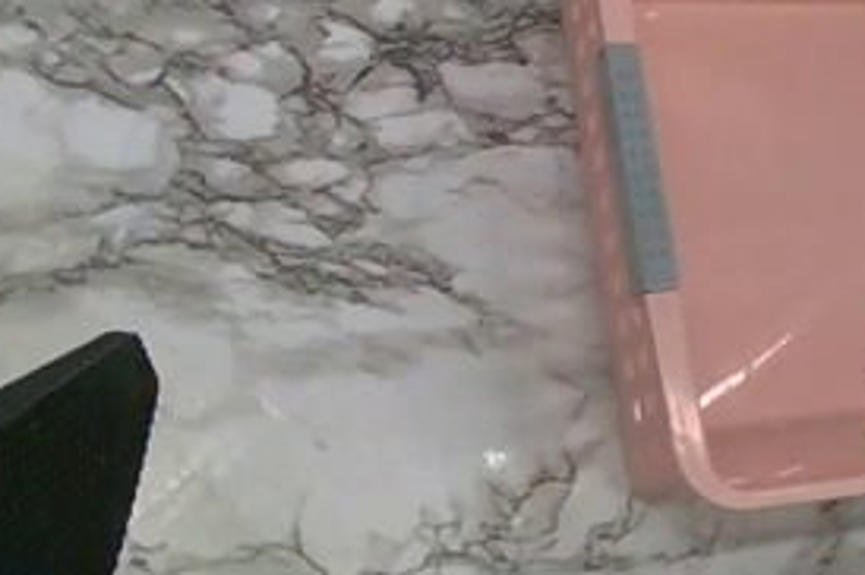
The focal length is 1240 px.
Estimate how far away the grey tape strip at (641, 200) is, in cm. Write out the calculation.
Real size ≈ 7.9 cm
Edges: (616, 44), (657, 293)
Size in pixels = sqrt((657 - 616)^2 + (293 - 44)^2) = 252 px
Depth = focal length * real size / size in pixels = 1240 * 7.9 / 252 = 38.9 cm
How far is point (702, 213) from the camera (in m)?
0.468
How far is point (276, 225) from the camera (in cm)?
42.3
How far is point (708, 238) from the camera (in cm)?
46.6
